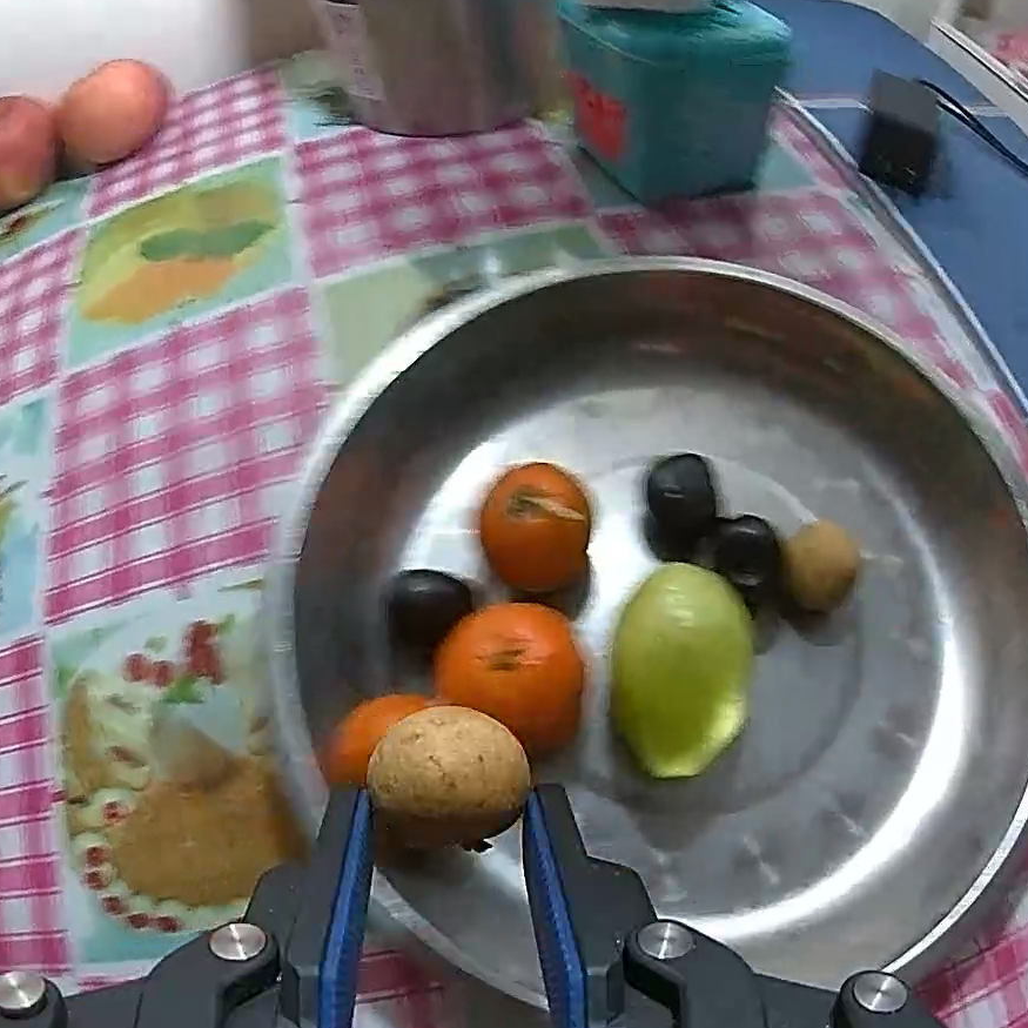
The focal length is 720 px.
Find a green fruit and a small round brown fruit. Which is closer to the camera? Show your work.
Green fruit: at (682, 670), depth ≈ 16.2 cm
Small round brown fruit: at (450, 775), depth ≈ 11.0 cm
Compare the depths: 11.0 < 16.2
Answer: small round brown fruit
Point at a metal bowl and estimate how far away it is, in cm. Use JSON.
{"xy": [996, 779], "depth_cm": 15.0}
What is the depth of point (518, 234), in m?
0.261
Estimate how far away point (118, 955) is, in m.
0.192
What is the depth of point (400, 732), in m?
0.115
